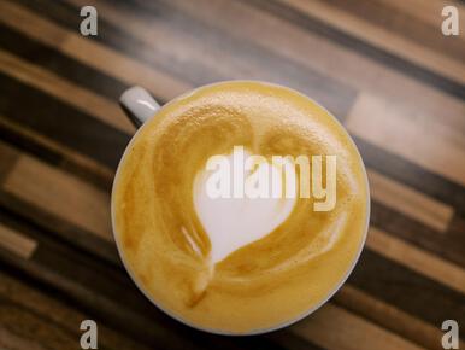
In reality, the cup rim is 95 mm wide.
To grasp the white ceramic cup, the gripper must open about 101 mm.
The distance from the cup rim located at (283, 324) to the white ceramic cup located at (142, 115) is 98 mm.
